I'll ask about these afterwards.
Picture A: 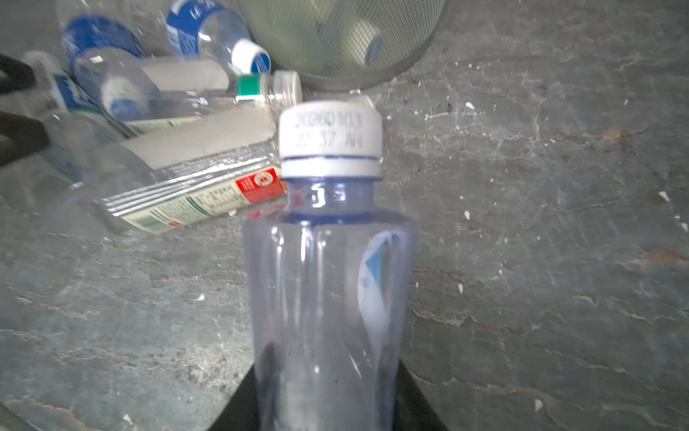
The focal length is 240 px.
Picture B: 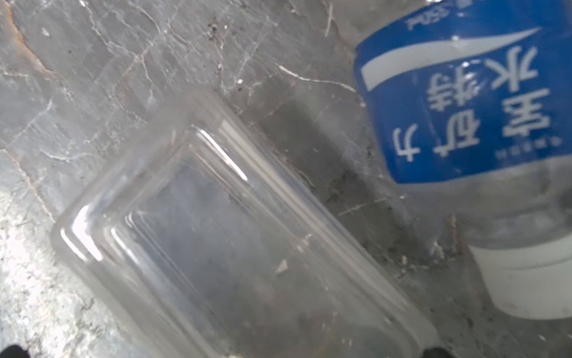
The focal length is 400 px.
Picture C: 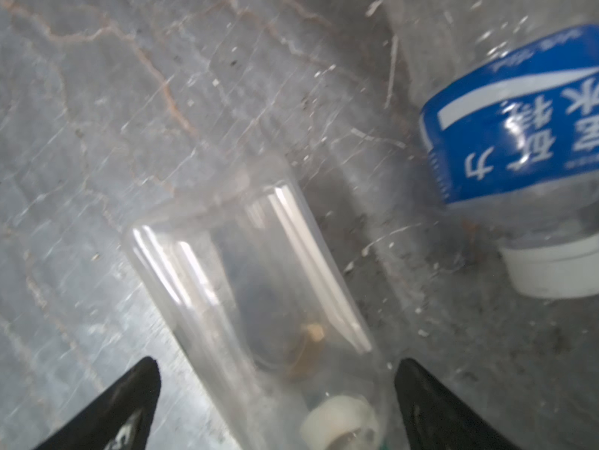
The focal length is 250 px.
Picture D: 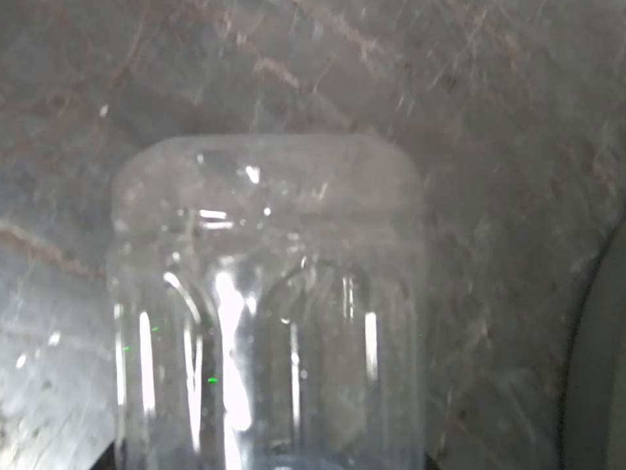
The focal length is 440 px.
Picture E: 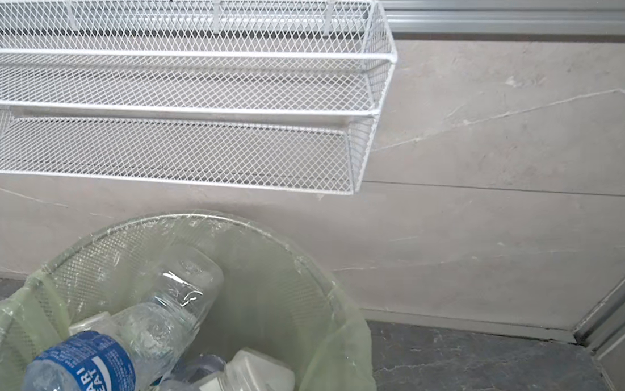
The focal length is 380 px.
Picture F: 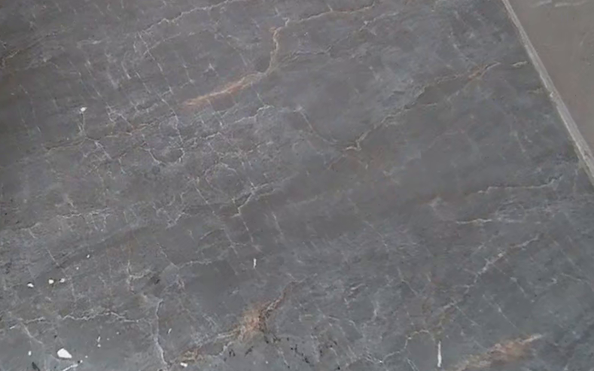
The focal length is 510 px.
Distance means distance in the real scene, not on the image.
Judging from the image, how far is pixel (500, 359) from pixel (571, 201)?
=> 13.3 centimetres
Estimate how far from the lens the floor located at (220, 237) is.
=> 34.5 centimetres
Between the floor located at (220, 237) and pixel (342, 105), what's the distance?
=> 14.6 centimetres
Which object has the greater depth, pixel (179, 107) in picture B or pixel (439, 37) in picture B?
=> Pixel (179, 107) in picture B
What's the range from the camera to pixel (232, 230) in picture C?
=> 14.2 centimetres
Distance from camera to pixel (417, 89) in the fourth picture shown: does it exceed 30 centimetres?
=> No
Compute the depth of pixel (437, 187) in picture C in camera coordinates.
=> 15.2 centimetres
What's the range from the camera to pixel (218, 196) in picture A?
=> 17.1 centimetres
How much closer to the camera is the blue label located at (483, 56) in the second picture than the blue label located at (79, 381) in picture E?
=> 8.6 centimetres
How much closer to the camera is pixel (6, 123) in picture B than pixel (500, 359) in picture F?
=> 19.9 centimetres
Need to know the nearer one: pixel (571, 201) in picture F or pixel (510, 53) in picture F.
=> Pixel (571, 201) in picture F
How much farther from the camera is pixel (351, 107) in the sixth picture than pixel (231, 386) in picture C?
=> 28.2 centimetres
